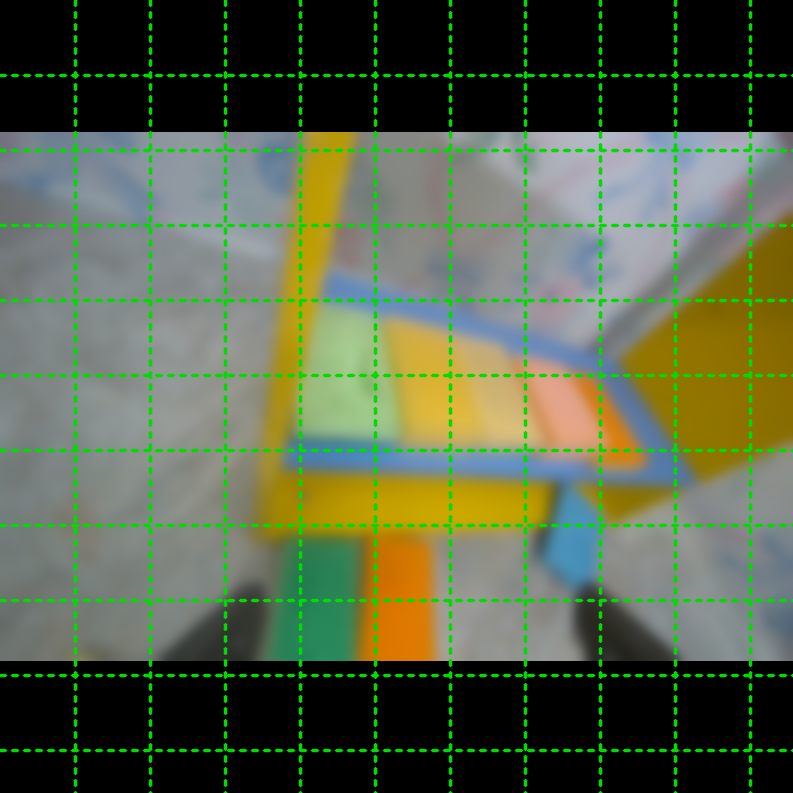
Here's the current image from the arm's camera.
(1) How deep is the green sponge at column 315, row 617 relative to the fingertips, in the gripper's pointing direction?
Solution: around 0.105 metres
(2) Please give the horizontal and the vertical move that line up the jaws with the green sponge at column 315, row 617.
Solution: left by 0.082 metres and down by 0.166 metres
